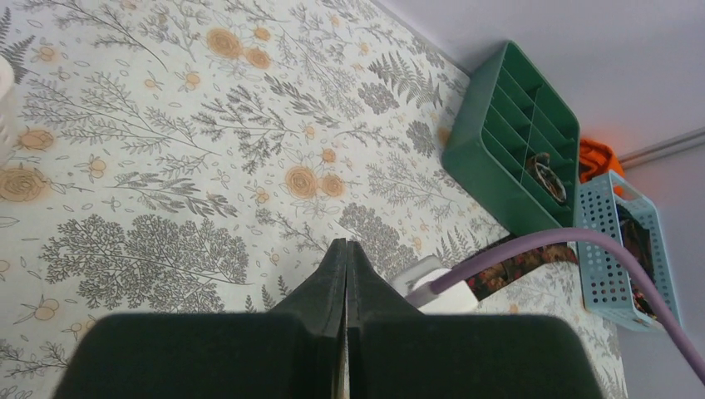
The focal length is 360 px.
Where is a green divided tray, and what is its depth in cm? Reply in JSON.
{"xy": [515, 120], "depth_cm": 61.7}
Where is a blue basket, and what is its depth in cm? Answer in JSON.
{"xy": [603, 274], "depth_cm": 66.3}
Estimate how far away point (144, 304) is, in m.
0.289
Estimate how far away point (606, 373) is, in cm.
64.5
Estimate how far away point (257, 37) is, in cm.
43.3
